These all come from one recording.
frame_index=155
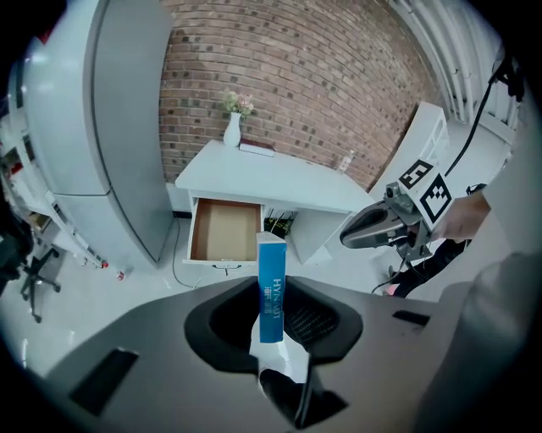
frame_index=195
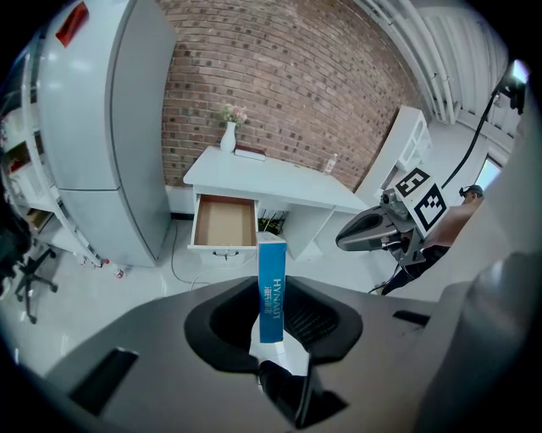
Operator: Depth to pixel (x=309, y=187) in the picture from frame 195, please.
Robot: Its depth is about 84.7 centimeters.
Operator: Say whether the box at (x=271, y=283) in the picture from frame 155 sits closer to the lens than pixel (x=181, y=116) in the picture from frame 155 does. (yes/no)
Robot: yes
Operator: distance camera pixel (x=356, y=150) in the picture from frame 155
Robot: 109.9 centimeters from the camera.
